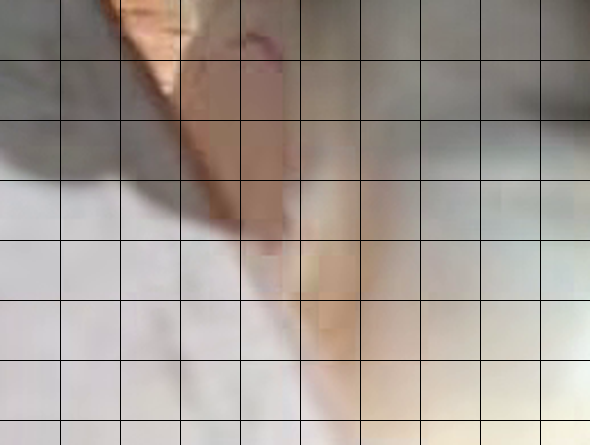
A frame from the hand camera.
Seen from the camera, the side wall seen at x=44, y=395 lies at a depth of 64 millimetres.
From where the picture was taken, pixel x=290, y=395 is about 65 millimetres away.
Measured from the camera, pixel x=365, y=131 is 74 millimetres away.
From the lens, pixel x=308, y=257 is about 82 millimetres away.
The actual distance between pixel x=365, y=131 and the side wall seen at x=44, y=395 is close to 39 millimetres.
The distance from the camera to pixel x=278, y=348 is 70 millimetres.
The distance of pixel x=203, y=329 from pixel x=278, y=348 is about 7 millimetres.
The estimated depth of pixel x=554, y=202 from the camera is 67 millimetres.
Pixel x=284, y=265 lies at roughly 84 millimetres from the camera.
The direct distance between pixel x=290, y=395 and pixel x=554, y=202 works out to 33 millimetres.
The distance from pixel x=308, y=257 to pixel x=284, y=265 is 4 millimetres.
